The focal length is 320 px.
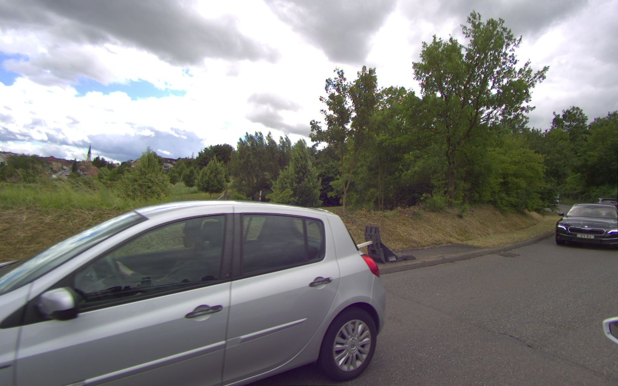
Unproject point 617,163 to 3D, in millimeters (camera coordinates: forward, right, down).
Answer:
(39683, 38311, -3857)

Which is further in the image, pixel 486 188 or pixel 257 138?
pixel 257 138

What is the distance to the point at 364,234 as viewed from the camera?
2973 mm

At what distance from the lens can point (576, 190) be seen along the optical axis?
153 feet

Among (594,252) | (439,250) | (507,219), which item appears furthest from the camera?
(507,219)

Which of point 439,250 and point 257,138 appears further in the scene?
point 257,138

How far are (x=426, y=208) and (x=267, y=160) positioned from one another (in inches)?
2142

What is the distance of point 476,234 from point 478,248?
328 centimetres

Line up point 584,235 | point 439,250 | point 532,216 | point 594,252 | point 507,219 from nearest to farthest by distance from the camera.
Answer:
point 439,250 → point 594,252 → point 584,235 → point 507,219 → point 532,216

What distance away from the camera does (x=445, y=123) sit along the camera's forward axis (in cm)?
1360

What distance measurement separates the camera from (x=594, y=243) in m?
10.9

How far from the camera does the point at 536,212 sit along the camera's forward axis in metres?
23.5

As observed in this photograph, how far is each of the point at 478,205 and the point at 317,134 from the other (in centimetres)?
980

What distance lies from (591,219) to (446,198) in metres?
5.22

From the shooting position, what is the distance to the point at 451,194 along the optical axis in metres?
14.9

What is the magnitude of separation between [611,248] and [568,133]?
72503 millimetres

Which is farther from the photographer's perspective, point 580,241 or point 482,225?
point 482,225

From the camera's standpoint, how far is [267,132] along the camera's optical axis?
66.4 m

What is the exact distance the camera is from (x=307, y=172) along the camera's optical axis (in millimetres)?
27170

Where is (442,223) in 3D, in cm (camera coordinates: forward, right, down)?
(1191, 492, 101)

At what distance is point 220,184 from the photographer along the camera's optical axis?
49.1m

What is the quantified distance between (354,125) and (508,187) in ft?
40.3

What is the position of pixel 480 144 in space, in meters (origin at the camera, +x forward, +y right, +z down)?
(15.15, 8.07, -2.33)
